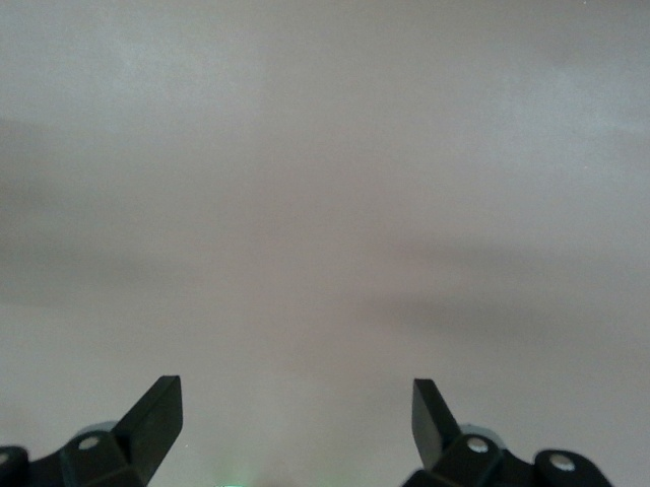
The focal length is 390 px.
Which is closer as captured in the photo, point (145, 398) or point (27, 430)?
point (145, 398)

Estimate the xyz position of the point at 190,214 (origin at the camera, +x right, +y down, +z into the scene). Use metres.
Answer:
(-0.187, -0.042, 0.534)

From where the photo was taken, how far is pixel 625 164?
51.6 centimetres

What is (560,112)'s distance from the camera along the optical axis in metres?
0.499

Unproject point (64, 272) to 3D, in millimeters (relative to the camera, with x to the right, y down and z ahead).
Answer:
(-375, 39, 555)

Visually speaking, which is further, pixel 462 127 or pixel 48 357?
pixel 48 357

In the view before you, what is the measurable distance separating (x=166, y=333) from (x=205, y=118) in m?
0.315

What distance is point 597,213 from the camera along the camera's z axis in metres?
0.532

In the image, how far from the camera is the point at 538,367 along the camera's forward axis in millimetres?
592

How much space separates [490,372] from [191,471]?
507 millimetres

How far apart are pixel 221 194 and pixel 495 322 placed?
1.409ft

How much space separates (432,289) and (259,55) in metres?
0.386

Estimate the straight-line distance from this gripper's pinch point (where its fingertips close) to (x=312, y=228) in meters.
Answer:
0.384

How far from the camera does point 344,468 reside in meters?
0.641

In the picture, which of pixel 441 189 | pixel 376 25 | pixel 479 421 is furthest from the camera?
pixel 479 421

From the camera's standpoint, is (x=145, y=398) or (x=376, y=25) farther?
(x=376, y=25)

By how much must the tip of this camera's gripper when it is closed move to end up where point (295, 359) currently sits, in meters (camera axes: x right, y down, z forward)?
(-0.038, 0.112, 0.426)

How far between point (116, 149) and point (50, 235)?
159 mm

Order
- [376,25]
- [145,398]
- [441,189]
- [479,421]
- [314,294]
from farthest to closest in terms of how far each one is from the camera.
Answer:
[479,421], [314,294], [441,189], [376,25], [145,398]

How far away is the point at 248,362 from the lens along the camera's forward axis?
1.940 ft

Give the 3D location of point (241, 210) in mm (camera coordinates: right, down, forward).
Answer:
(-117, -47, 532)

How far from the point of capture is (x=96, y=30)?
476 millimetres

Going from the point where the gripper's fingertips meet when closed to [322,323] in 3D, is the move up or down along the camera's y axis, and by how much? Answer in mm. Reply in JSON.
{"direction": "down", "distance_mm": 54}

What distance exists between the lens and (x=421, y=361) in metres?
0.590

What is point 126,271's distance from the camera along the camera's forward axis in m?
0.555

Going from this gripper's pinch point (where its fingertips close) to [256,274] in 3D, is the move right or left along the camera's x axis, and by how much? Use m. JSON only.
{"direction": "left", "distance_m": 0.089}

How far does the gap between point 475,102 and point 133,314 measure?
554 millimetres
